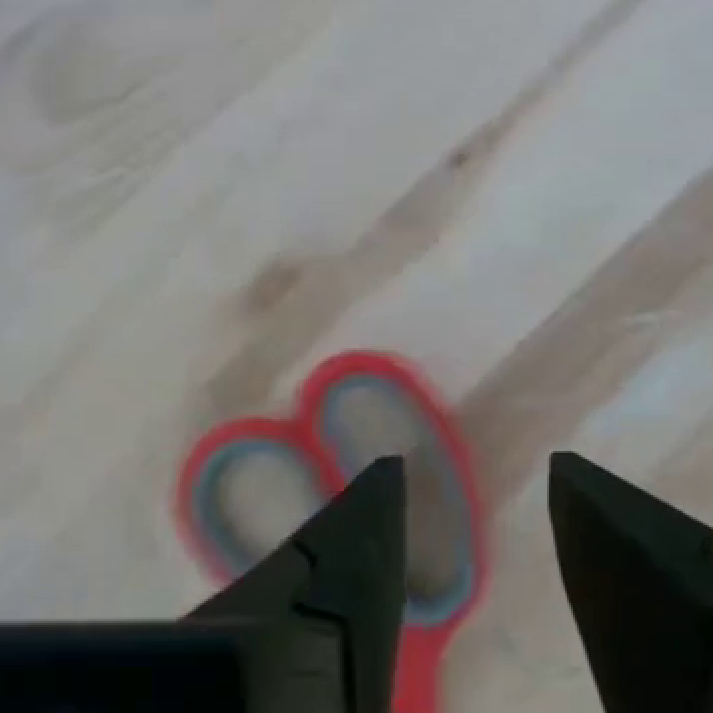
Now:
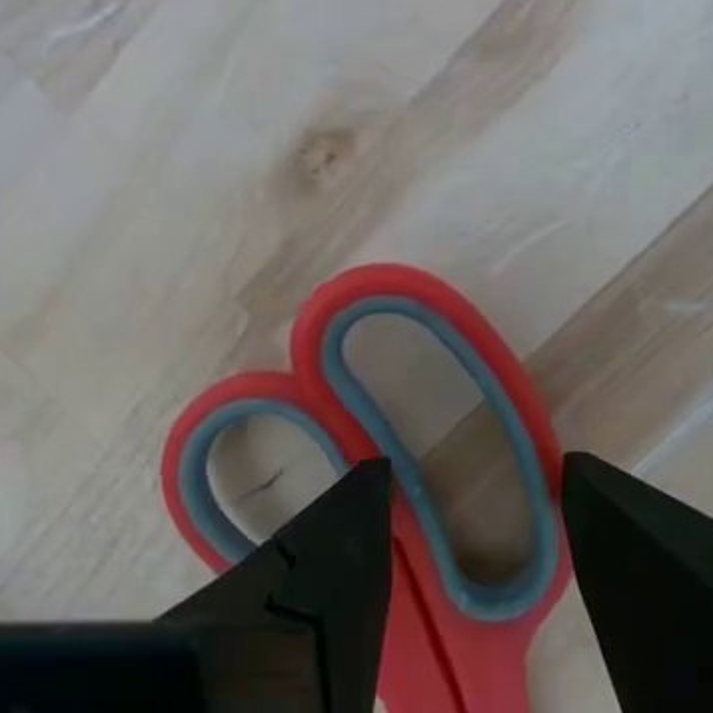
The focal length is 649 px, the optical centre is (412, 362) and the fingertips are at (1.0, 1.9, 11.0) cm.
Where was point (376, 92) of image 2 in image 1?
[319, 244]
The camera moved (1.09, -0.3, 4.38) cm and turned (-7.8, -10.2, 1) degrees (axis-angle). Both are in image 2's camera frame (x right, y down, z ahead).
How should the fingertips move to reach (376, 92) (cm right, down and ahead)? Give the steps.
Same point in image 1: (319, 244)
Lens distortion: small
Without the rotation = (319, 244) rotated by (7.8, 10.2, -1) degrees = (431, 152)
Parallax in y = 152 - 92 = 60 px
Pixels from centre = 152 - 362 = -210 px
Depth = (focal length × move down - pixels from centre × move ahead) / parallax = (649 × (-0.3) - (-210) × 4.38) / 60 = (-194.7 - (-919.8)) / 60 = 725.1 / 60 = 12.1 cm
Right of the camera = (x - centre x) × depth / focal length = (376 - 412) × 12.1 / 649 = -0.7 cm
Down from the camera = (y - centre y) × depth / focal length = (92 - 362) × 12.1 / 649 = -5.0 cm
From the fingertips = (right, down, depth) - fingertips = (-0.7, -5.0, 12.1) - (1.0, 1.9, 11.0) = (-1.7, -6.9, 1.1) cm
Between the fingers? no
